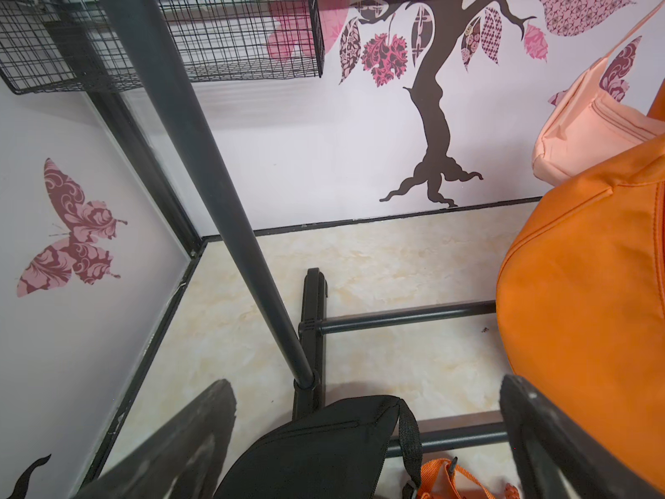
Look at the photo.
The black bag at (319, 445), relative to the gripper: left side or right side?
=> left
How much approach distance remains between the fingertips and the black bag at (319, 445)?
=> 111 mm
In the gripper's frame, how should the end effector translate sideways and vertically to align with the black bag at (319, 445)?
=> left: 47 mm, down: 232 mm
